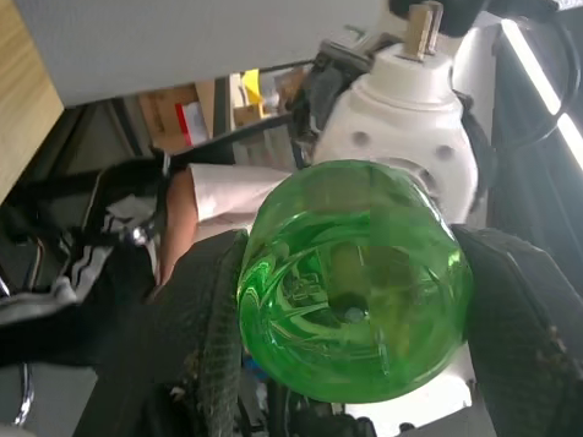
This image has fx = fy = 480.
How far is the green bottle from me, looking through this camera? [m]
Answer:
0.08 meters.
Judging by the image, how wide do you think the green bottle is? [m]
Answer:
0.04 meters.
